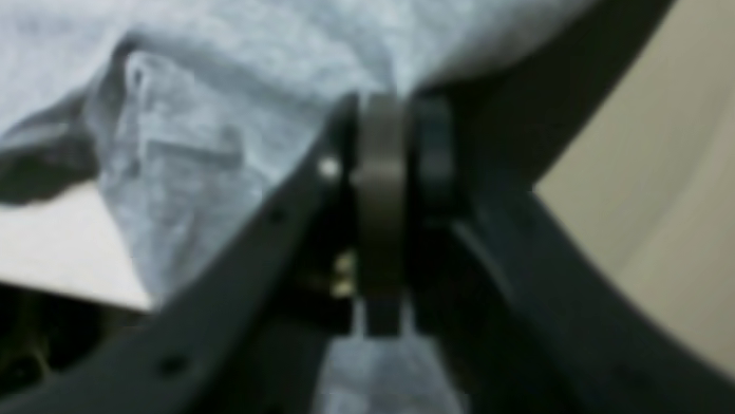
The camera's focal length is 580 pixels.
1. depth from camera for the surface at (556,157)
Approx. 155 millimetres.
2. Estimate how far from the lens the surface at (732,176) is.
Approx. 136 millimetres.
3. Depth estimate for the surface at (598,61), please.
Approx. 144 millimetres.
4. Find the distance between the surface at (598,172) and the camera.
Approx. 152 millimetres.
